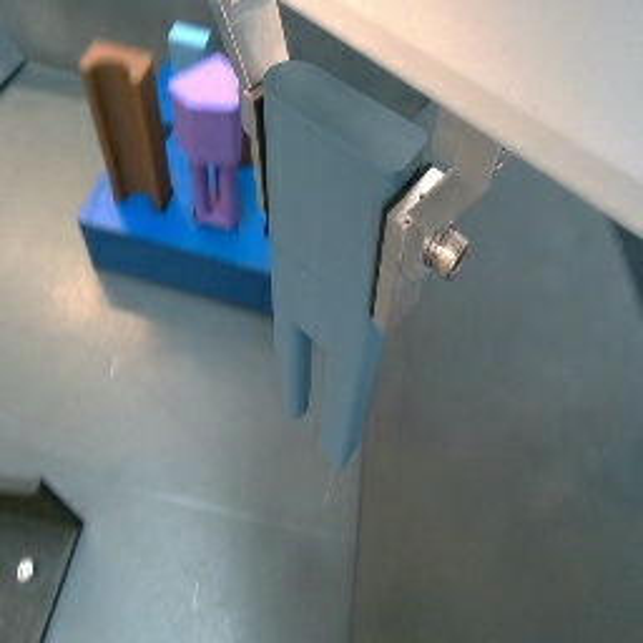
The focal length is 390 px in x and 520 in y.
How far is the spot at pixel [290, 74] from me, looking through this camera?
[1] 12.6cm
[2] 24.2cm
1
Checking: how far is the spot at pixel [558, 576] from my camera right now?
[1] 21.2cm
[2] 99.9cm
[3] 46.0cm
1
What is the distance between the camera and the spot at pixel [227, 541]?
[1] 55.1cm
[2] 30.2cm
2
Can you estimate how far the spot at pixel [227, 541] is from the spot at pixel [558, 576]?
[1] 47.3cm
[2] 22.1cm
2
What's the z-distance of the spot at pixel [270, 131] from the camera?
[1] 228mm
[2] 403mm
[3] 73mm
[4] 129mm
4
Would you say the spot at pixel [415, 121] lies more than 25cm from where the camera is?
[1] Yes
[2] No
1
